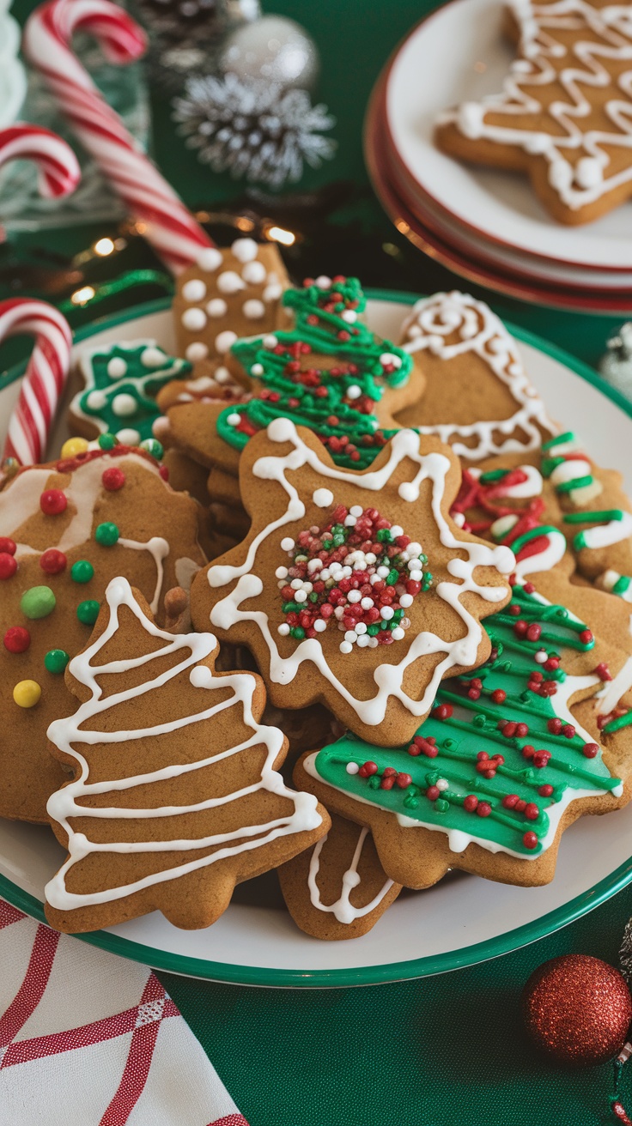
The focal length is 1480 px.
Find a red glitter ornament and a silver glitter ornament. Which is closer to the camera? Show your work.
Red glitter ornament: at (577, 1009), depth ≈ 39.9 cm
Silver glitter ornament: at (271, 53), depth ≈ 59.2 cm
Compare the depths: 39.9 < 59.2
Answer: red glitter ornament
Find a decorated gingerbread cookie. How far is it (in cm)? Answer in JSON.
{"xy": [165, 777], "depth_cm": 39.5}
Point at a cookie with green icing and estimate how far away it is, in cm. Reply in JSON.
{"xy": [123, 390], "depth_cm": 49.5}
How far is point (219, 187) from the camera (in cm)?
61.3
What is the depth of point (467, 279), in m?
0.571
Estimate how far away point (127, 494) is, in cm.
44.3
